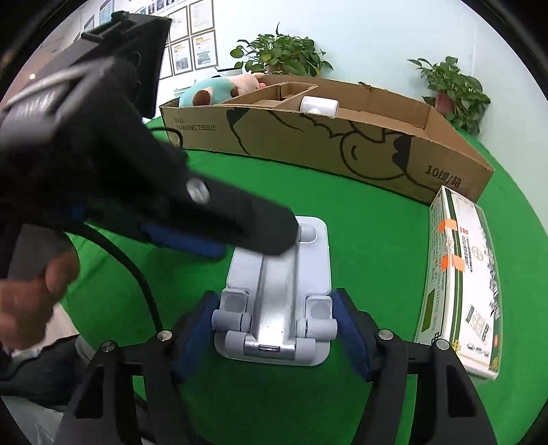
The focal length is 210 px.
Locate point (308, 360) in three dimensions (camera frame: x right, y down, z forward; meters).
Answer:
(0.017, 0.063, 0.094)

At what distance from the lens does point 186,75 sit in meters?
1.257

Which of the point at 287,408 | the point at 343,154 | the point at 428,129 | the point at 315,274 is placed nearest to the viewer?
the point at 287,408

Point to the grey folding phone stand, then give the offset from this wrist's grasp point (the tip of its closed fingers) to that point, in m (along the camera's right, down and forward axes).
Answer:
(281, 294), offset (0.002, -0.005, -0.015)

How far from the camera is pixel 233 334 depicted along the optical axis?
0.098 metres

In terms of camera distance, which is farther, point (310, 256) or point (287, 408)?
point (310, 256)

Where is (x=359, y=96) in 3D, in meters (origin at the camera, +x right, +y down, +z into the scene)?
(0.204, -0.342, 0.392)

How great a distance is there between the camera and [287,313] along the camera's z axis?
4.23 inches

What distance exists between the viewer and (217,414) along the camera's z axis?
0.246 feet

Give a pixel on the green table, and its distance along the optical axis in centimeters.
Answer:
(376,246), 14.4 centimeters

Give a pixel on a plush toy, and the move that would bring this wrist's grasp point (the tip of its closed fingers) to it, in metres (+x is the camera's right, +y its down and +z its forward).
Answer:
(212,90), offset (-0.093, -0.252, 0.115)

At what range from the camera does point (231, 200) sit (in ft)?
0.202

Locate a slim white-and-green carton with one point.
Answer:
(459, 284)

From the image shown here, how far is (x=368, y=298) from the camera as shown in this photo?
4.58 inches

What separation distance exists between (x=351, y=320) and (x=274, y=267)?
5.8 centimetres

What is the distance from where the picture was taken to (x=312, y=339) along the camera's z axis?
9.9 centimetres

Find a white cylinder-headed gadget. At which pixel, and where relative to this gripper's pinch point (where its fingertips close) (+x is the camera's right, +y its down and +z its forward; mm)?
(318,104), offset (68, -247, 150)

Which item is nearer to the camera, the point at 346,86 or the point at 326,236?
the point at 326,236

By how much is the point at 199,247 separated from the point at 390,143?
0.599 ft

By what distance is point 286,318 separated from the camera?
10.6cm

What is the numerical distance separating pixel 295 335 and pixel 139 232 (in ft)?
0.374

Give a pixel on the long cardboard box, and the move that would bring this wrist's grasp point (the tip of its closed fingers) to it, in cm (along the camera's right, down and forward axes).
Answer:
[342, 147], offset (6.4, -12.3, 5.3)

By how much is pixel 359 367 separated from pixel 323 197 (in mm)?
145
